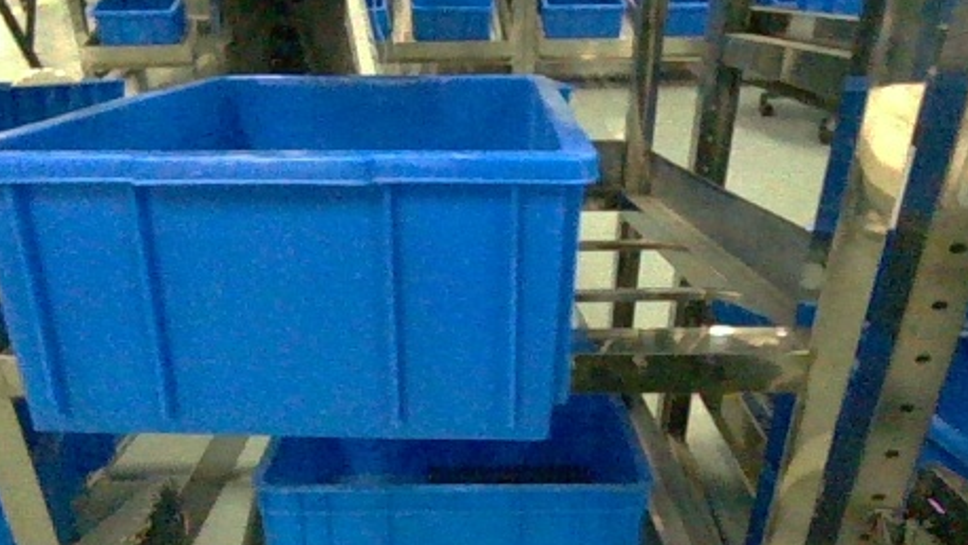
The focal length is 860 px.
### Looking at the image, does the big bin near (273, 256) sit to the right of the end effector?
no

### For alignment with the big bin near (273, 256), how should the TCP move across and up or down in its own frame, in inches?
4.4 inches to the left, 5.3 inches down

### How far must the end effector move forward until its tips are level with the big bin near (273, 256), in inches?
13.2 inches

